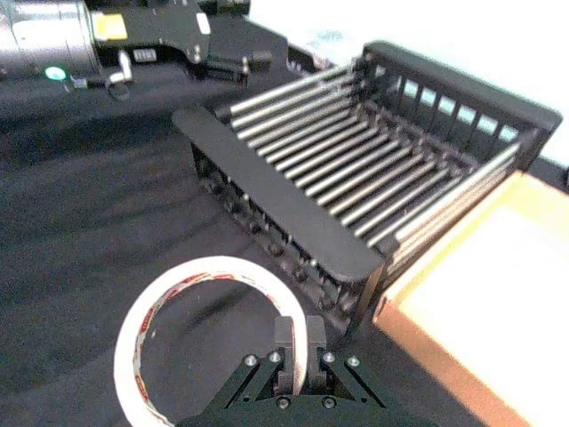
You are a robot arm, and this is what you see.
**Question:** Camera-to-point column 108, row 116 range? No need to be exact.
**Answer:** Point column 108, row 116 lies at roughly 460 millimeters from the camera.

**Question:** whether point column 458, row 42 is farther from the viewer than point column 116, row 36
Reply YES or NO.
**Answer:** YES

**Question:** How much farther from the viewer is point column 277, row 83 than point column 134, row 255? No need to be exact.
**Answer:** Point column 277, row 83 sits deeper in the scene than point column 134, row 255, by 222 millimeters.

